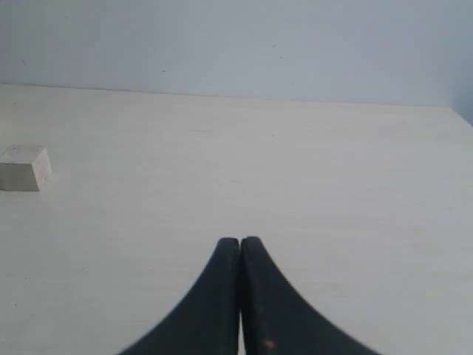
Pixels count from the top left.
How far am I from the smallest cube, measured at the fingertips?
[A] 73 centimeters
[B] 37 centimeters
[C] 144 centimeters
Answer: B
